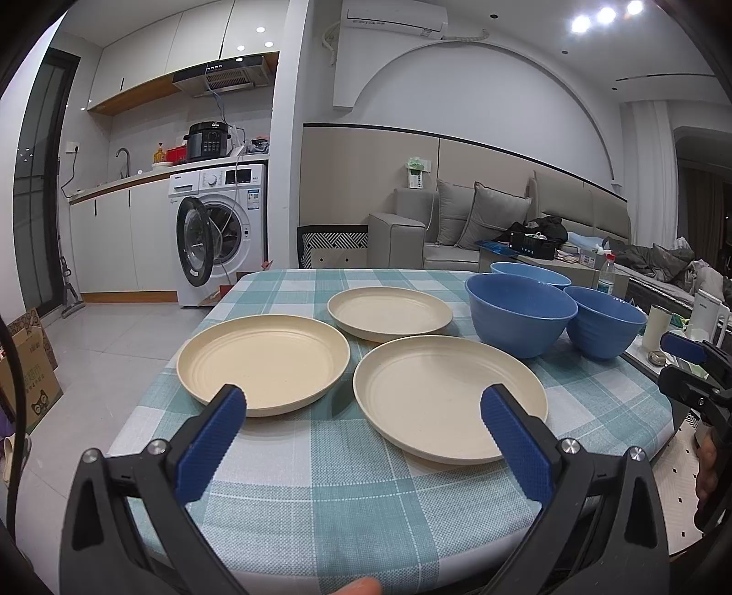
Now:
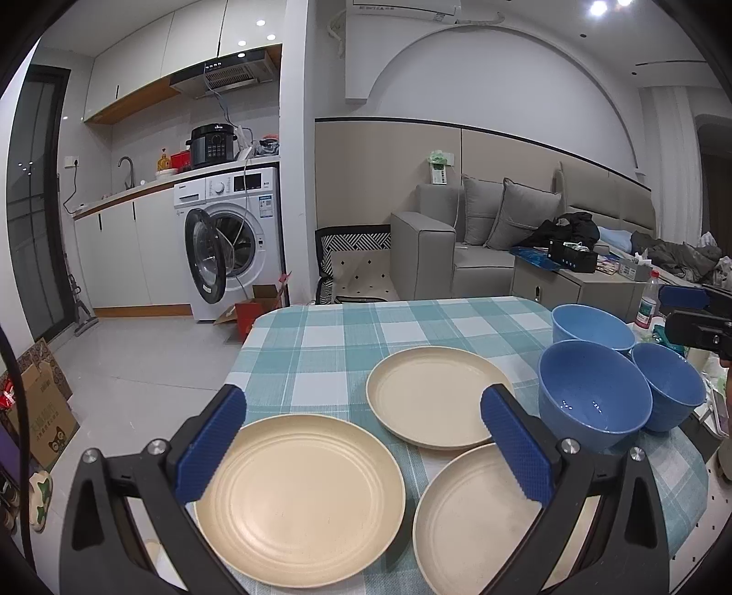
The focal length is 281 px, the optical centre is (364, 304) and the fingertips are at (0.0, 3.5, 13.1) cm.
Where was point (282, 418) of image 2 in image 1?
[256, 318]
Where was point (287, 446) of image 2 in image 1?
[258, 338]
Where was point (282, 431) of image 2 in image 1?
[255, 328]
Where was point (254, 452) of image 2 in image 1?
[228, 343]
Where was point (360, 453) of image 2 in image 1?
[318, 341]
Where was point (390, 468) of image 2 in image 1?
[339, 343]
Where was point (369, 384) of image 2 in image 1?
[331, 302]
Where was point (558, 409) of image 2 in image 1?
[485, 305]
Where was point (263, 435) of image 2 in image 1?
[238, 330]
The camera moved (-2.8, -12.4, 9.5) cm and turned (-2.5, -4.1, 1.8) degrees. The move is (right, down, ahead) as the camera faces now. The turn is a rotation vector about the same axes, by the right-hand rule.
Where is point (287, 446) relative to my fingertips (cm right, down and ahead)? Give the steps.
Match in image 1: (258, 338)
Lens distortion: too large to triangulate
Depth ≈ 27.3 cm
Right of the camera ≈ -8.5 cm
Down from the camera ≈ 15.7 cm
Offset = (right, down, depth) - fingertips = (-8.5, 15.7, 27.3) - (0.0, 3.5, 13.1) = (-8.5, 12.2, 14.2) cm
Between the fingers? no
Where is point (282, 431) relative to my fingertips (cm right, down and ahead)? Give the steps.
Match in image 1: (255, 328)
Lens distortion: too large to triangulate
Depth ≈ 28.6 cm
Right of the camera ≈ -9.3 cm
Down from the camera ≈ 14.4 cm
Offset = (right, down, depth) - fingertips = (-9.3, 14.4, 28.6) - (0.0, 3.5, 13.1) = (-9.3, 10.9, 15.5) cm
Between the fingers? no
